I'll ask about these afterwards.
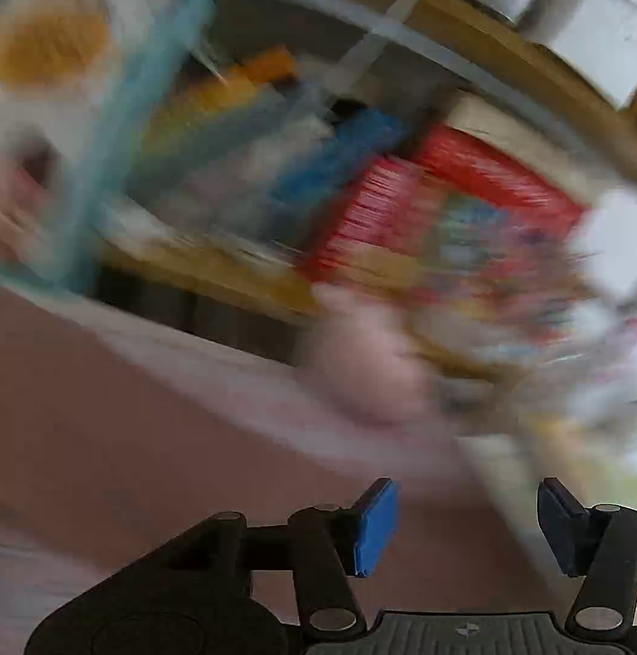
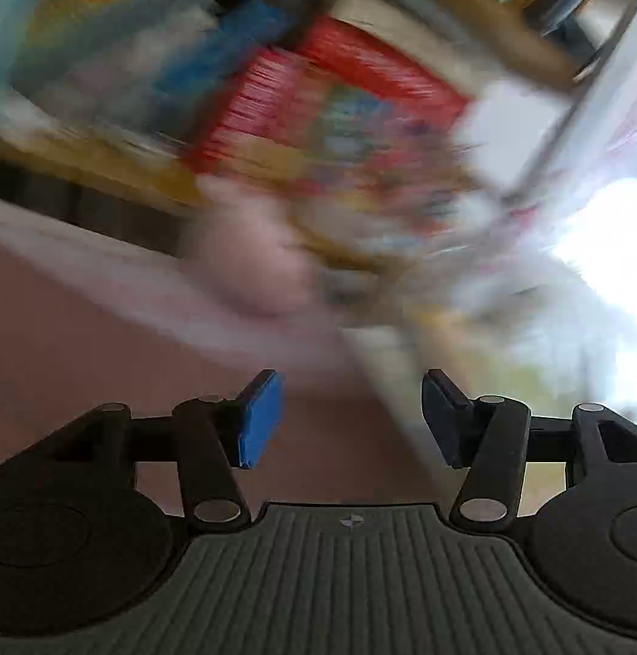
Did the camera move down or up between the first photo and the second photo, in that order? down
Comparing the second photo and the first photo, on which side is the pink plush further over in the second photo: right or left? left
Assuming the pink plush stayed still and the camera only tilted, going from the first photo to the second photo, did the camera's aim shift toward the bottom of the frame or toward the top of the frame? toward the bottom of the frame
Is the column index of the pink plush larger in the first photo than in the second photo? yes
